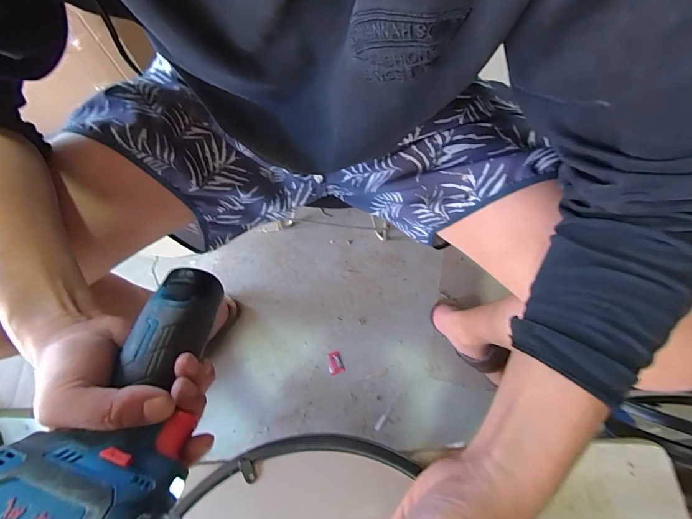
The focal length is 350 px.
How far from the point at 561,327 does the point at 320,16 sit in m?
0.264

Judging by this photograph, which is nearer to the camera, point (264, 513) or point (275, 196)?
point (264, 513)

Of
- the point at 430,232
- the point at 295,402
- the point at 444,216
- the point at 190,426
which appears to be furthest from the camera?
the point at 295,402

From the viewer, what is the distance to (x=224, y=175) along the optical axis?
446mm

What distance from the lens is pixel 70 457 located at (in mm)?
192

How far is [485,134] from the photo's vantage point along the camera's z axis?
0.372 metres

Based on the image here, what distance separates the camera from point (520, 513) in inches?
7.46

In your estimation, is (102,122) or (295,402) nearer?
(102,122)

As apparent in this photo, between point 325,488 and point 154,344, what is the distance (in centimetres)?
24.8

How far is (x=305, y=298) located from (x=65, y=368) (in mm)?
637

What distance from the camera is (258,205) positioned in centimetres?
48.9

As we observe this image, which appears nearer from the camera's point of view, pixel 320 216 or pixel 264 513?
pixel 264 513

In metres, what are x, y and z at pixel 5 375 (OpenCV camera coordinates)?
(-0.784, 0.267, 0.804)

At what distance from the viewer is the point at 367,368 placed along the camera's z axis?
782 millimetres

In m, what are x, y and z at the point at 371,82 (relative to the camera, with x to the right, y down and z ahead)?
(0.016, -0.113, 0.223)

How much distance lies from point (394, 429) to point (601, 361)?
24.27 inches

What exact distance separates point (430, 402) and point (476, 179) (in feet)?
1.805

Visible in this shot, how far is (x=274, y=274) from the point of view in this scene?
2.858ft

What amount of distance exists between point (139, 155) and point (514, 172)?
1.263ft

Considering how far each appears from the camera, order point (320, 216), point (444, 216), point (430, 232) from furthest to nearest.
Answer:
point (320, 216) > point (430, 232) > point (444, 216)

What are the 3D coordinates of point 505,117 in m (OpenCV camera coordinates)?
(0.174, -0.155, 0.381)

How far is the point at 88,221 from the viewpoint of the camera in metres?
0.346

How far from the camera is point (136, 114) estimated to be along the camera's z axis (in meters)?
0.375
